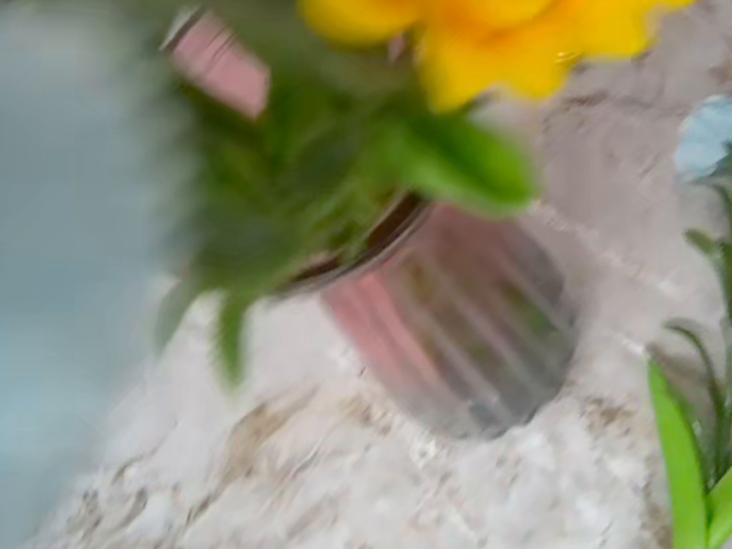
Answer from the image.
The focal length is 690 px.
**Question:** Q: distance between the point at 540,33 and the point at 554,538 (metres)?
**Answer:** It comes to 0.286 metres.

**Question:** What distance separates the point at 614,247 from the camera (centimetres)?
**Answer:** Somewhere near 36.0 centimetres.

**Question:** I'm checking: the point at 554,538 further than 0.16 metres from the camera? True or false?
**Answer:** True

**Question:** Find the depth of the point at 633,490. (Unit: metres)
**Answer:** Roughly 0.315 metres.

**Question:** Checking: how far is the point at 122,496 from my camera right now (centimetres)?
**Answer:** The depth is 43.5 centimetres.

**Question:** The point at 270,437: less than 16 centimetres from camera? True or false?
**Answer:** False

